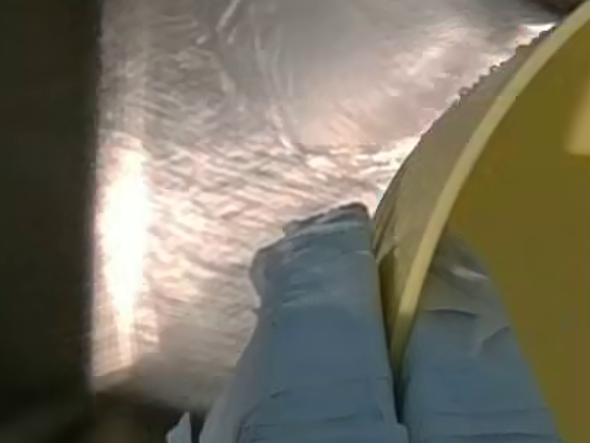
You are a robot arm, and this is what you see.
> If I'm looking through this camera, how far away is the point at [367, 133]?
The z-distance from the camera to the point at [367, 133] is 47.9 cm.
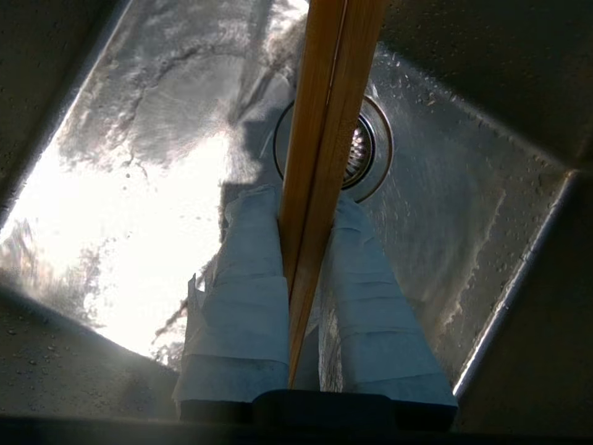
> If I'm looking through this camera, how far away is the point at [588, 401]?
The z-distance from the camera to the point at [588, 401] is 32.1 cm.
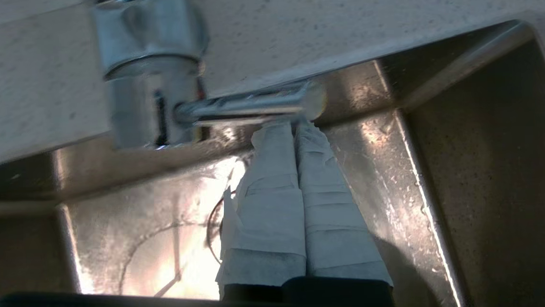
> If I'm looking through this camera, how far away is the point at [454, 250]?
The z-distance from the camera to the point at [454, 250] is 39.6 cm.
